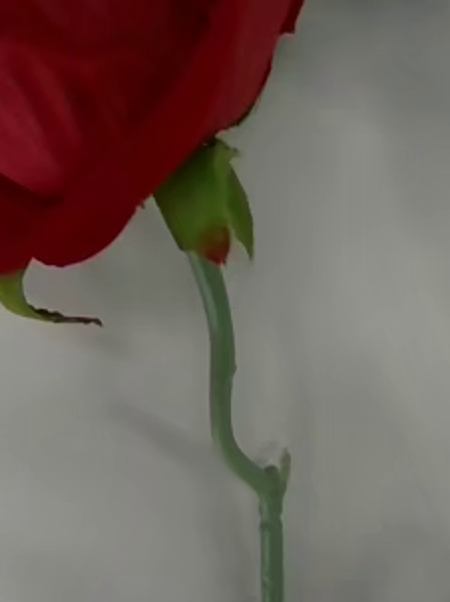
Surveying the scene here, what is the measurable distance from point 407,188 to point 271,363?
4.9cm

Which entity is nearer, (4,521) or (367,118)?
(367,118)

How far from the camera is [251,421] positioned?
0.183 metres

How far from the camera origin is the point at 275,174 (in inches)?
6.46

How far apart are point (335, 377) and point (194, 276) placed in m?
0.041

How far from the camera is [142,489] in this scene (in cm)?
18.8

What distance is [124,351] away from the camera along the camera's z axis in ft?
0.579

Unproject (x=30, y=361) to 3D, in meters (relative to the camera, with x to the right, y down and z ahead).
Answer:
(-0.044, 0.014, 0.176)

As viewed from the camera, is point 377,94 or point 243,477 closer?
point 377,94

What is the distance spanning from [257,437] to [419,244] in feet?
0.190

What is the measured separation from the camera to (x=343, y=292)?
0.568 ft

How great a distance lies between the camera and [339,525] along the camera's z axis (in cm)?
19.3

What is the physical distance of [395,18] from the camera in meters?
0.154

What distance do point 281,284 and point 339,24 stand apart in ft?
0.182

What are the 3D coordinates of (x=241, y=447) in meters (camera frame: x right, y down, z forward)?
(0.004, 0.034, 0.185)

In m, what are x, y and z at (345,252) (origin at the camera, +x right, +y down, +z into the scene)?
(0.026, -0.011, 0.170)

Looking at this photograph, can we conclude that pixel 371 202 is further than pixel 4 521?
No

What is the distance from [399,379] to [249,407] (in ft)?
0.114

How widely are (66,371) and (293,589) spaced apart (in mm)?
81

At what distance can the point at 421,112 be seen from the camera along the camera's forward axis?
0.527 feet

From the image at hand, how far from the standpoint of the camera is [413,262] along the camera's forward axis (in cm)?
17.1
